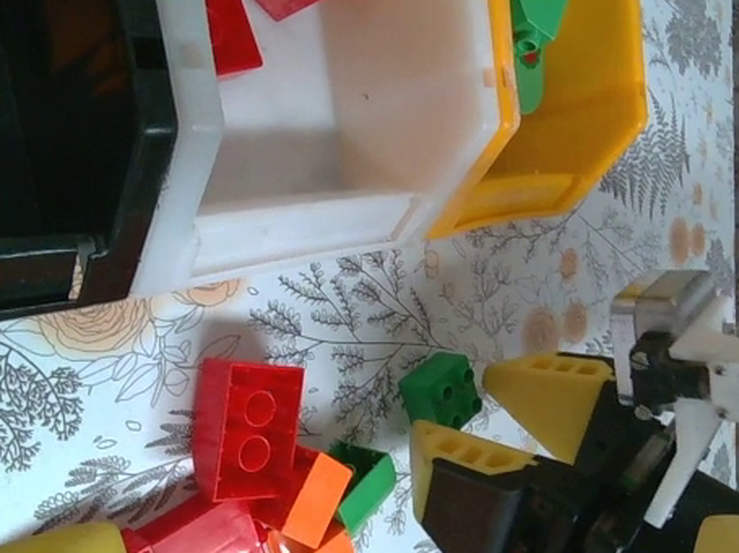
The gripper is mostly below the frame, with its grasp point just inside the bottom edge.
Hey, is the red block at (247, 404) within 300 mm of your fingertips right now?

Yes

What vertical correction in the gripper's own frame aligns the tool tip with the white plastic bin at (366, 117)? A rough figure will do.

Move the gripper 33 mm up.

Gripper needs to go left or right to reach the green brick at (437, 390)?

Right, judging by the image.

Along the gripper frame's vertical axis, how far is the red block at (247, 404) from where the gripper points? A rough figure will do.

Move the gripper 53 mm down.

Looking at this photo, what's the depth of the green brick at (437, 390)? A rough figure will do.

It's 297 mm away.

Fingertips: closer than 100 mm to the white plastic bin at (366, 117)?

No

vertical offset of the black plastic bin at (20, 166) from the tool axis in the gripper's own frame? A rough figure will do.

Just 31 mm up.

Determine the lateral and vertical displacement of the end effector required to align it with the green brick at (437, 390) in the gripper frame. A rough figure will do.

Go 16 mm right and 88 mm down.

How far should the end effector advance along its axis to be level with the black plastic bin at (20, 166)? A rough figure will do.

Looks like 117 mm.

